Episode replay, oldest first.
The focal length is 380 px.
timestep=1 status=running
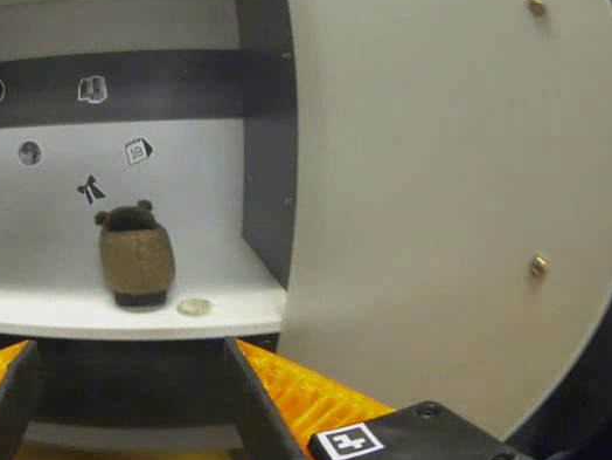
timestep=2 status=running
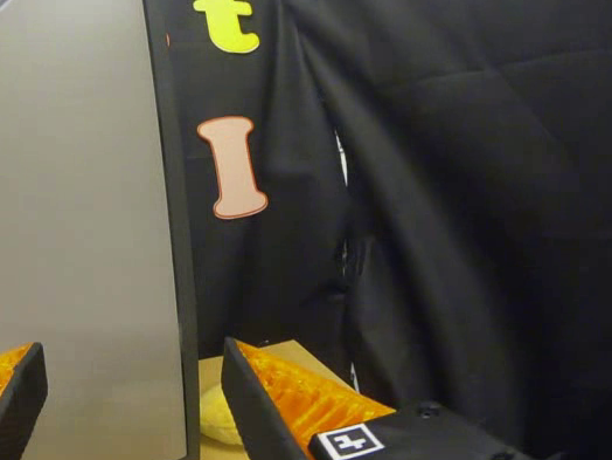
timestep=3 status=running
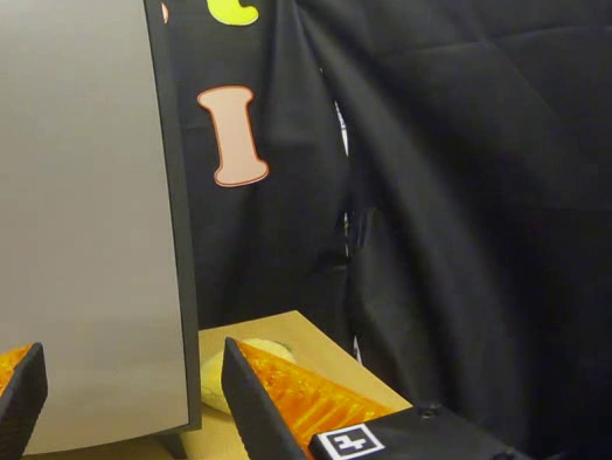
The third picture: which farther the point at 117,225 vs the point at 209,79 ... the point at 209,79
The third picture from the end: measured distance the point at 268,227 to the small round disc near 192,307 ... 160 millimetres
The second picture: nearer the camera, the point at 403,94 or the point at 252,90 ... the point at 403,94
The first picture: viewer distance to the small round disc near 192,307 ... 337 millimetres
